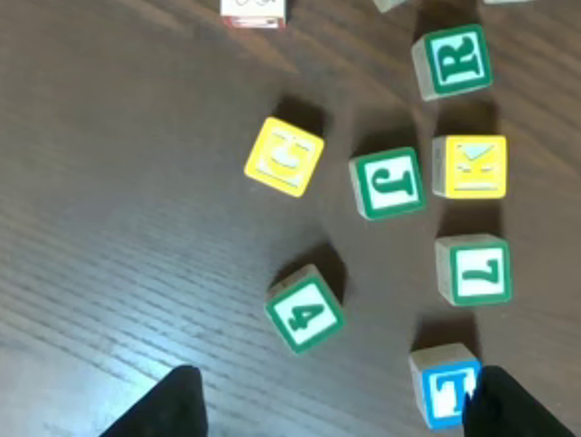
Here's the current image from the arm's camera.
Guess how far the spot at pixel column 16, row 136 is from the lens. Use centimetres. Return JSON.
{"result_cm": 33}
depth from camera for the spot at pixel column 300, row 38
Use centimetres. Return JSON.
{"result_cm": 33}
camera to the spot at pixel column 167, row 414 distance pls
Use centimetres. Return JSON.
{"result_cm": 8}
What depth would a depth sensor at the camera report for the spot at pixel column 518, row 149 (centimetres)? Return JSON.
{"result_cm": 34}
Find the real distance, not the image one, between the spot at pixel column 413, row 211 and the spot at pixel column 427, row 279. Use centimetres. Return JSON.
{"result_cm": 4}
